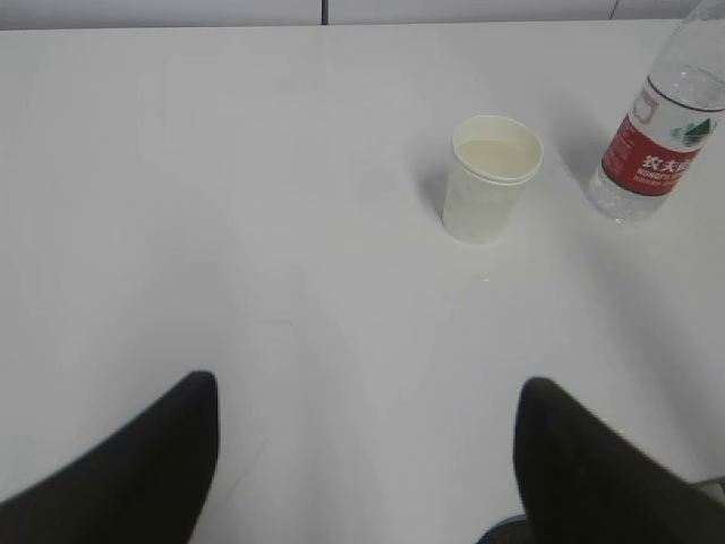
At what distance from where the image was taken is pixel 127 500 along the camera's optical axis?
7.6 centimetres

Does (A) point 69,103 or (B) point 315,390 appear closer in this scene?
(B) point 315,390

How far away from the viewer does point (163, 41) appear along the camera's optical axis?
0.644 meters

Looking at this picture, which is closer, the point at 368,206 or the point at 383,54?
the point at 368,206

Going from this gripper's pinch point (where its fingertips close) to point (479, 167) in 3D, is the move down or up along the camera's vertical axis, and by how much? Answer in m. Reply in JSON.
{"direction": "up", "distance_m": 0.100}

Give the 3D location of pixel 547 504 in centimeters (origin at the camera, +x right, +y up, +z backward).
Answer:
(3.3, -4.6, -10.3)

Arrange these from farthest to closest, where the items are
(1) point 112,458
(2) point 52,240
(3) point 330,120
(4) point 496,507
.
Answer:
(3) point 330,120, (2) point 52,240, (4) point 496,507, (1) point 112,458

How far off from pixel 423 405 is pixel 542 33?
537 millimetres

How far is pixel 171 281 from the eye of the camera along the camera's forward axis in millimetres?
431

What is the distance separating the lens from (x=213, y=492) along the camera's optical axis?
0.338 m

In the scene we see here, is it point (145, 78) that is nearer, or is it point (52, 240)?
point (52, 240)

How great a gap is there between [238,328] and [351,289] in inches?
3.59

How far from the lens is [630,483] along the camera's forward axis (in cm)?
8.0

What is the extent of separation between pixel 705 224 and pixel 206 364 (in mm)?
446

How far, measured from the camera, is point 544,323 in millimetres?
428

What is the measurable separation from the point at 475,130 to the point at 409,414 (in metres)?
0.219

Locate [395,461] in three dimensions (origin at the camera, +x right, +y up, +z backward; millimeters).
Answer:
(19, -131, -355)

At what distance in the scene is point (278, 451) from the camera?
13.97 inches

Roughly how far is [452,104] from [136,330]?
1.285 ft

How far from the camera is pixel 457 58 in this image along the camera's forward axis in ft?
2.164

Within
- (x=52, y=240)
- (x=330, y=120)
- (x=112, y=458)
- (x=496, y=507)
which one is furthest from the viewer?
(x=330, y=120)

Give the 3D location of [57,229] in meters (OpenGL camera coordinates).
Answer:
(-0.251, 0.021, -0.456)

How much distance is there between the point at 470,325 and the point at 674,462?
0.157 metres

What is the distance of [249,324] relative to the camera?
1.351 ft

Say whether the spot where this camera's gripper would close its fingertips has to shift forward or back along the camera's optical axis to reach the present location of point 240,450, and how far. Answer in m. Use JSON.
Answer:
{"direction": "forward", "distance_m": 0.234}

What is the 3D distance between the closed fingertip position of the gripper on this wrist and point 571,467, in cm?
4.2

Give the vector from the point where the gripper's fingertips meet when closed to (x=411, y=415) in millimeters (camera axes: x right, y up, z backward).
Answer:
(29, -75, -255)
